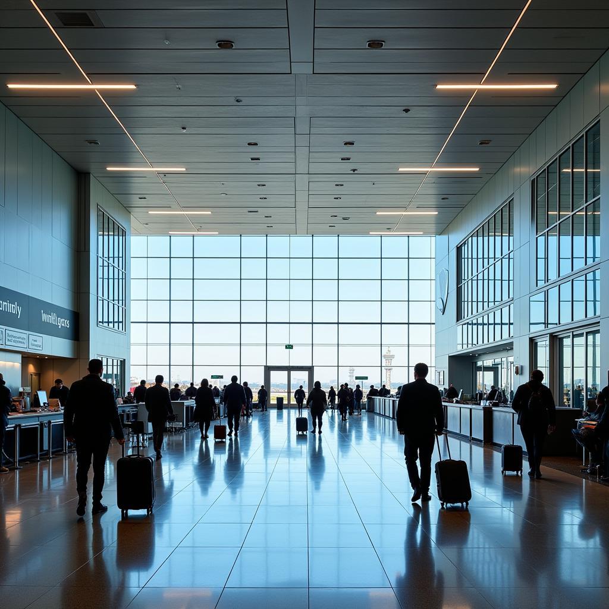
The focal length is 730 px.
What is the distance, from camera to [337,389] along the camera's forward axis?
133 ft

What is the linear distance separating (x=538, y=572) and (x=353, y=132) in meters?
14.9

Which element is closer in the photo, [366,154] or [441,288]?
[366,154]

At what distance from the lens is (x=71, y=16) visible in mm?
12445

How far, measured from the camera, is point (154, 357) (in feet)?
130

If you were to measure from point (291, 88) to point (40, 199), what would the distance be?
25.9ft

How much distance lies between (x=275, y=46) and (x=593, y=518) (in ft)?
32.3

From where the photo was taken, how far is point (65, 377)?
22109 mm

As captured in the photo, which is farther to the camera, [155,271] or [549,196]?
[155,271]

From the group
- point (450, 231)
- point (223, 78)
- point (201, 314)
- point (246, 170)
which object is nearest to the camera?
point (223, 78)

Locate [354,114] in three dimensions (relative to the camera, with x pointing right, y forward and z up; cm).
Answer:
(121, 1756, 456)

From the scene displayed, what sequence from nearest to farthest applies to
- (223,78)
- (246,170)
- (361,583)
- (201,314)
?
(361,583) < (223,78) < (246,170) < (201,314)

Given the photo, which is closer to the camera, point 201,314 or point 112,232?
point 112,232

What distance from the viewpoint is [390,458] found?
46.2ft

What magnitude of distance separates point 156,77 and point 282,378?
2673 centimetres

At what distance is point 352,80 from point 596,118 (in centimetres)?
501

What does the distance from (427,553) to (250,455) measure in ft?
29.1

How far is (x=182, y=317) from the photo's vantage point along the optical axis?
39.8 meters

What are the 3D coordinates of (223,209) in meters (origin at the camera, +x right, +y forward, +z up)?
(-3.19, 28.78, 3.73)

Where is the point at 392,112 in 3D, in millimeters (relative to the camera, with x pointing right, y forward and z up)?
(2083, 17375, 4569)

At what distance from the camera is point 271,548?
21.0 feet

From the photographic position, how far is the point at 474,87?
15.8 m

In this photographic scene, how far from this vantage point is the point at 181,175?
23.4 metres
